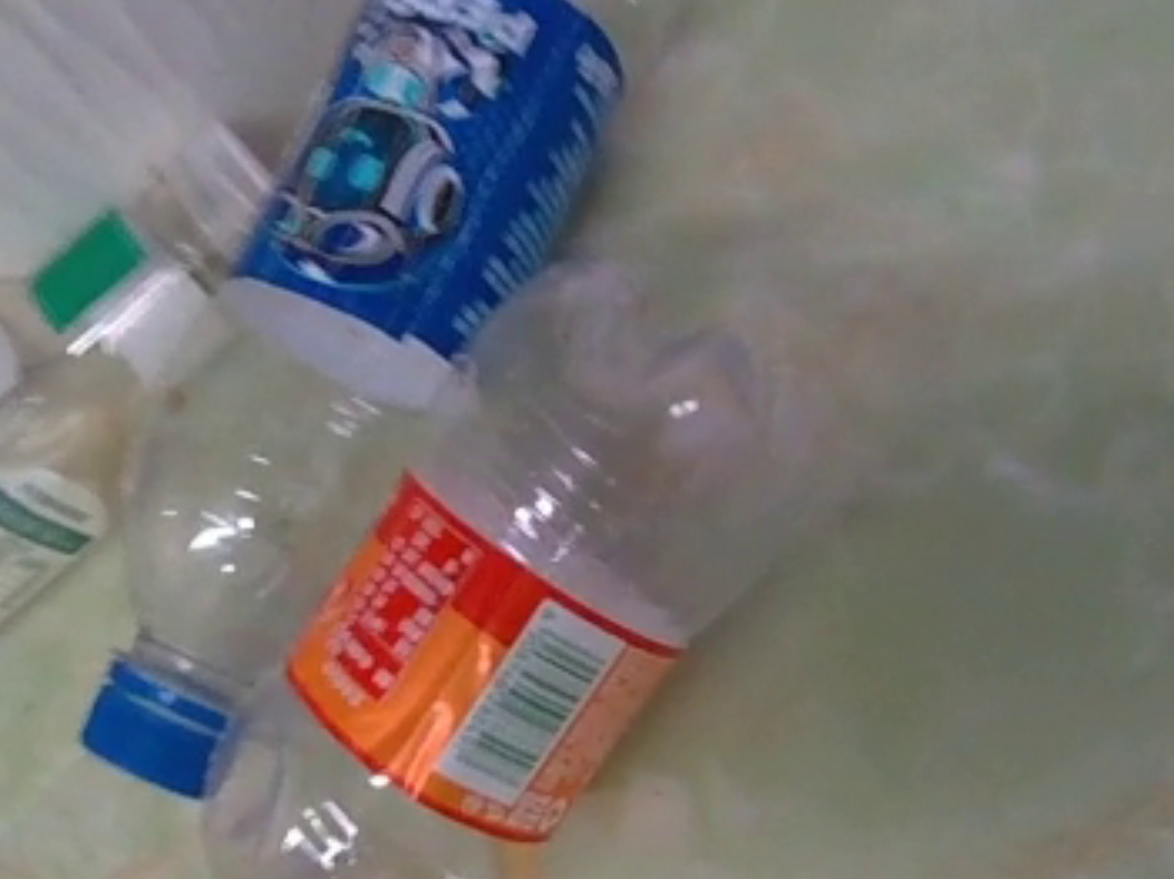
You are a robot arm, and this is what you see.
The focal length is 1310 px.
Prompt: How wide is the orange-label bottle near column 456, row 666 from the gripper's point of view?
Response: Roughly 53 mm.

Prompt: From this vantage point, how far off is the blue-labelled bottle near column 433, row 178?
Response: Roughly 250 mm.

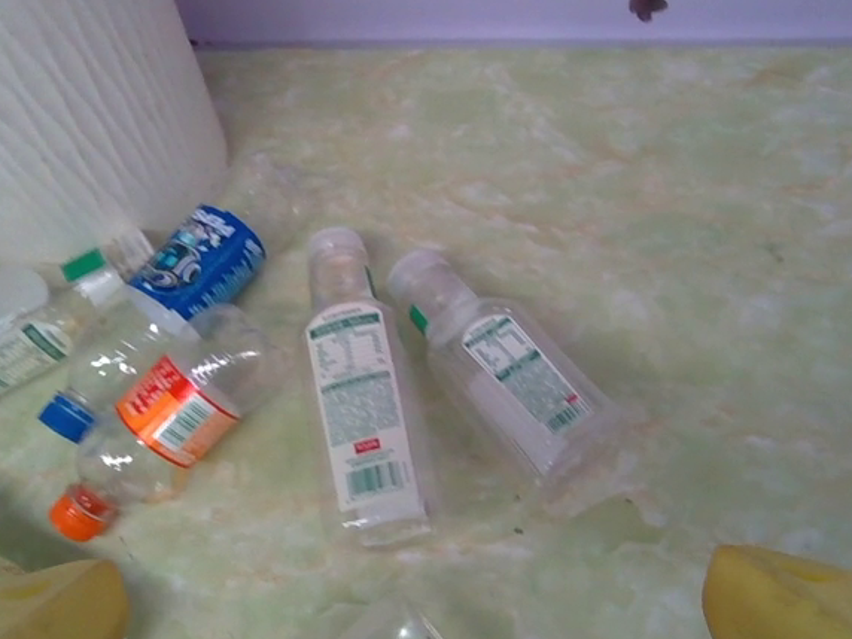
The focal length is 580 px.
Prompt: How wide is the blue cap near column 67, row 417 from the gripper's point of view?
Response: Roughly 28 mm.

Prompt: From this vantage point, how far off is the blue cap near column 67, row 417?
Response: Roughly 338 mm.

